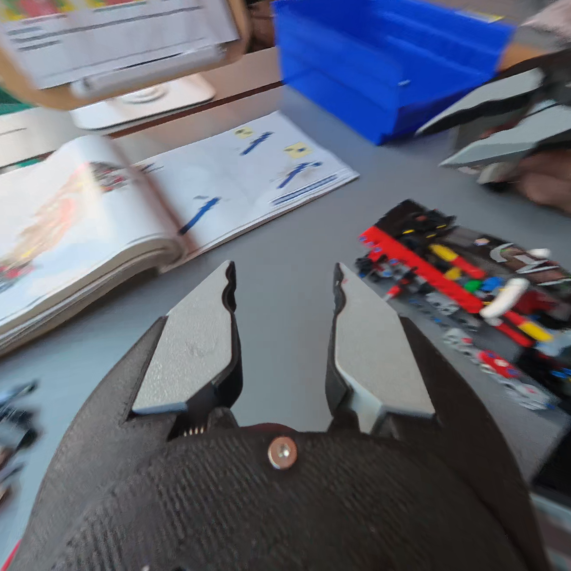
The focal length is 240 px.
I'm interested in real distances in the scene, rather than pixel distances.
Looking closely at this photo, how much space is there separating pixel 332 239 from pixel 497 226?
0.630ft

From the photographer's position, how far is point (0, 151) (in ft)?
1.134

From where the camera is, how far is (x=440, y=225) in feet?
0.672

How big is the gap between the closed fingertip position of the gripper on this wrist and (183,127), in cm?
36.6

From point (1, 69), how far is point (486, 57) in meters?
0.614

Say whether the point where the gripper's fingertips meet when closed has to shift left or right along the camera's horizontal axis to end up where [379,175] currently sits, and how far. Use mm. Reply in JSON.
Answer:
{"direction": "right", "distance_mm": 127}

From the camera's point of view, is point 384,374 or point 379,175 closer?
point 384,374

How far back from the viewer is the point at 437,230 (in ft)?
0.667

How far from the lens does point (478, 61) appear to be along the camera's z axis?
35.8 centimetres

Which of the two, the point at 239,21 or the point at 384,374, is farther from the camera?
the point at 239,21

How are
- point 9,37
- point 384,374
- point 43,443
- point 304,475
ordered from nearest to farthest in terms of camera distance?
1. point 304,475
2. point 384,374
3. point 43,443
4. point 9,37

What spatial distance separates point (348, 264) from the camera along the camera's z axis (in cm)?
24.8

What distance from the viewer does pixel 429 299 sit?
0.212m

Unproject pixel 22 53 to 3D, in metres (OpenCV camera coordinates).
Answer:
(-0.289, -0.255, 0.264)

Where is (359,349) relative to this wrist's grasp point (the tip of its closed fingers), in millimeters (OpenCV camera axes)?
(24, 36, -75)

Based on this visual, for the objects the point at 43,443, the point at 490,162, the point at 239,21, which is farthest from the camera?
the point at 239,21

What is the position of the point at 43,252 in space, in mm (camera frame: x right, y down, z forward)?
(-225, -31, 223)

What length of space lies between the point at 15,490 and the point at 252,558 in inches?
9.00

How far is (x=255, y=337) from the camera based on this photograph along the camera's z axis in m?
0.209

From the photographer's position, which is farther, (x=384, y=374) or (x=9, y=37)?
(x=9, y=37)

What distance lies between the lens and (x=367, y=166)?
33.1cm

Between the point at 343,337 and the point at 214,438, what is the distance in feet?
0.159

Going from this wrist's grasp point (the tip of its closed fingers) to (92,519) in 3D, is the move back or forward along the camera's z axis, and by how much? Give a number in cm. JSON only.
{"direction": "back", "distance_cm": 11.1}

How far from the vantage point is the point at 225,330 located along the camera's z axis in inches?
3.34

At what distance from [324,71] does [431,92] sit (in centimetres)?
20.9

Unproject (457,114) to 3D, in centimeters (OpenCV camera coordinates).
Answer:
(15.9, -15.8, 22.2)

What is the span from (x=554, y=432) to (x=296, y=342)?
196 millimetres
